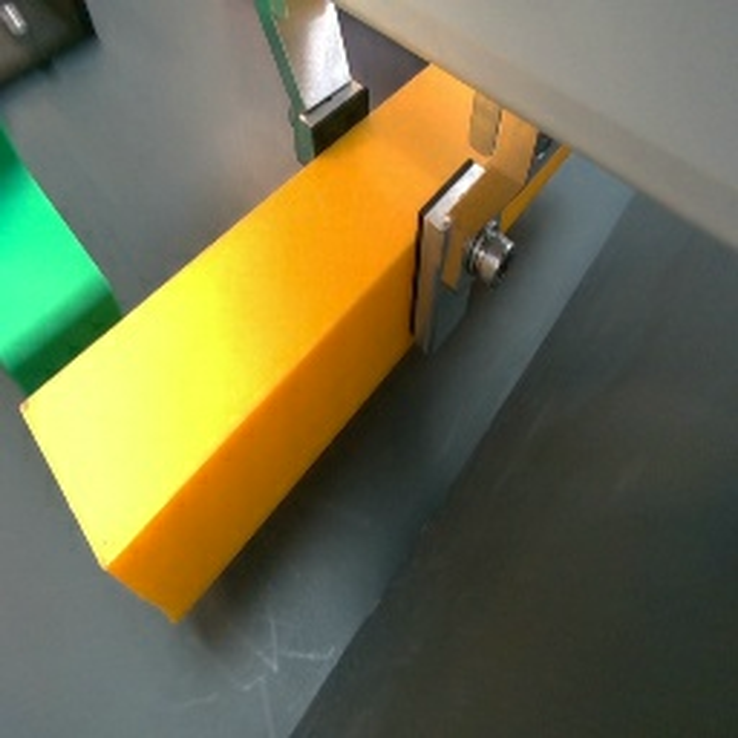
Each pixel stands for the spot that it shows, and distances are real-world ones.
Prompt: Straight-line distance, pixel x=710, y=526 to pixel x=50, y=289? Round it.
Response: Approx. 0.16 meters.

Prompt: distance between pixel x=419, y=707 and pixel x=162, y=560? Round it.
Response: Approx. 0.06 meters.

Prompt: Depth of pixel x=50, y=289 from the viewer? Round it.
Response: Approx. 0.12 meters.

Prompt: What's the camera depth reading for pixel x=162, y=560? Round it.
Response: Approx. 0.09 meters.

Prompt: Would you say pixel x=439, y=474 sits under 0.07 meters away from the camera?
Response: No.

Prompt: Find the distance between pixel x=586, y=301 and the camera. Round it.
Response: Approx. 0.16 meters.

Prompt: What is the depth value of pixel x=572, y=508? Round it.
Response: Approx. 0.10 meters.

